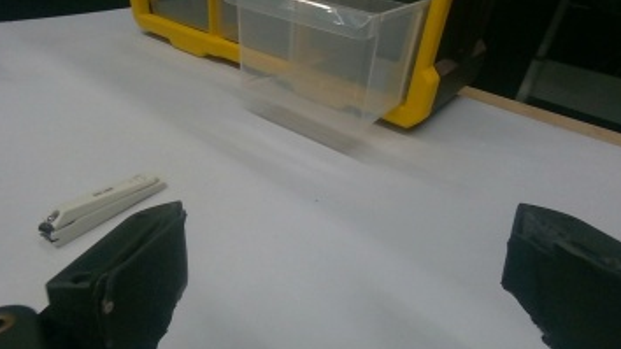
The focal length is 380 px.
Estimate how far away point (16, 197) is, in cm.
22.0
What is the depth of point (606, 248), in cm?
6.8
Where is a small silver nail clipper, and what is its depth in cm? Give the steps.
Position in the image: (99, 206)
Edges: (42, 236), (155, 175)
Apparent span = √((155 - 42)² + (236 - 175)²) = 128 px
Physical span ≈ 6.8 cm
Distance from the camera = focal length × physical span / apparent span = 380 × 6.8 / 128 = 20.2 cm
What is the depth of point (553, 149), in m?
0.331
